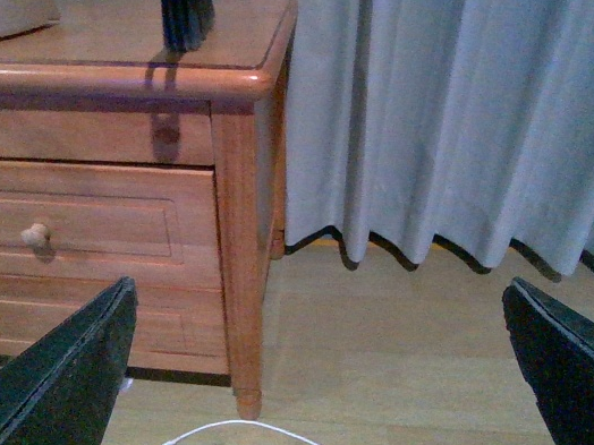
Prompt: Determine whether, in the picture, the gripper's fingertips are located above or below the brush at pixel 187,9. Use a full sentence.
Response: In the picture, the gripper's fingertips are below the brush at pixel 187,9.

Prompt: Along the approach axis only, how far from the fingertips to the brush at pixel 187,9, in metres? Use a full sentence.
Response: The forward distance from the fingertips along the gripper's axis to the brush at pixel 187,9 is 0.357 m.

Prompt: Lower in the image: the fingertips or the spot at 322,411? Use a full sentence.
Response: In the image, the spot at 322,411 appears lower than the fingertips.

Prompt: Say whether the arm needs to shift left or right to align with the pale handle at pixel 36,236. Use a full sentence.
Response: In this image, the pale handle at pixel 36,236 sits on the gripper's left.

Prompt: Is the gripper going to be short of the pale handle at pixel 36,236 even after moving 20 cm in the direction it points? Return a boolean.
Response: true

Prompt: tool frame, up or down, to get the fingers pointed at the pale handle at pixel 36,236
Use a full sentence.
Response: In the gripper's own frame, the vertical direction toward the pale handle at pixel 36,236 is down.

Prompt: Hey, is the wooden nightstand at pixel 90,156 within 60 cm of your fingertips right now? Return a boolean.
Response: true

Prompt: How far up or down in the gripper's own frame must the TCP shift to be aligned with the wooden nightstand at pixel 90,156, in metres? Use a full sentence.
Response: For the arm to point straight at the wooden nightstand at pixel 90,156, its up/down shift in the gripper frame is 0.112 m down.

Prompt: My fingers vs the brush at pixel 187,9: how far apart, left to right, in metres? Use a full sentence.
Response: The side offset from the fingertips to the brush at pixel 187,9 works out to 0.093 m to the left.

